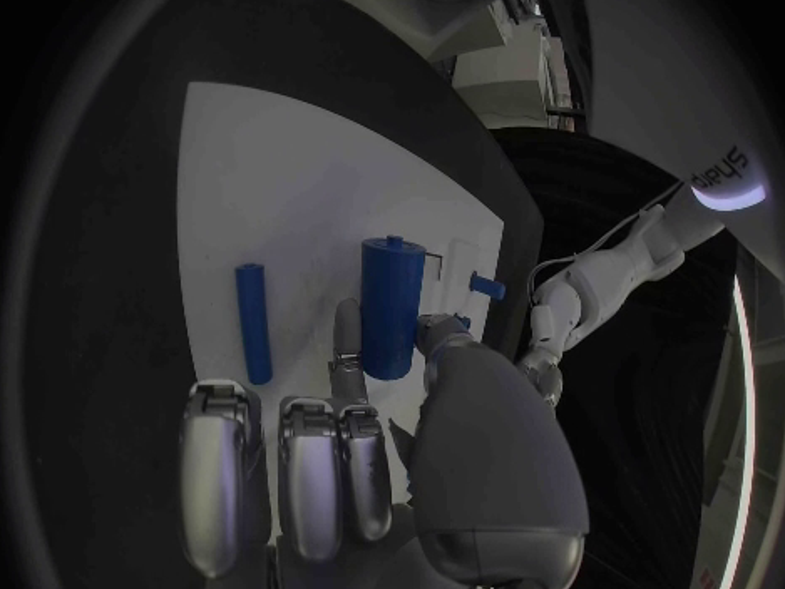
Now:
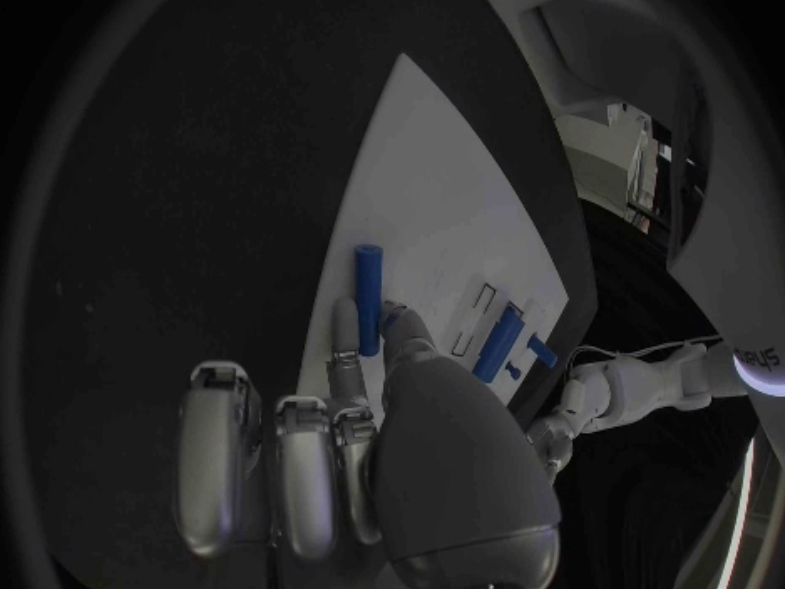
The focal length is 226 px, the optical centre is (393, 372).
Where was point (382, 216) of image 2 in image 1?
[226, 241]
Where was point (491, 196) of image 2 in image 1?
[352, 154]
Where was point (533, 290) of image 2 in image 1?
[452, 230]
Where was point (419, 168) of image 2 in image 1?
[249, 171]
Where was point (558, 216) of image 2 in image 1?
[455, 142]
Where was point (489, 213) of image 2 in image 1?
[357, 172]
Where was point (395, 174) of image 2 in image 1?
[225, 193]
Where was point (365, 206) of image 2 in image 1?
[205, 242]
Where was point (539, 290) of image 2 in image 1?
[461, 227]
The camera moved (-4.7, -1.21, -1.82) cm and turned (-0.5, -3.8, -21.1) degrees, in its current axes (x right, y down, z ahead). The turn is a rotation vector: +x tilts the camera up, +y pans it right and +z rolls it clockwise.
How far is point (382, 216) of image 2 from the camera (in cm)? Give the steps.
Match in image 1: (226, 241)
Lens distortion: too large to triangulate
Depth ~ 10.9 cm
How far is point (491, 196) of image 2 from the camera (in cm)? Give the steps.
Match in image 1: (352, 154)
Lens distortion: too large to triangulate
Depth ~ 13.6 cm
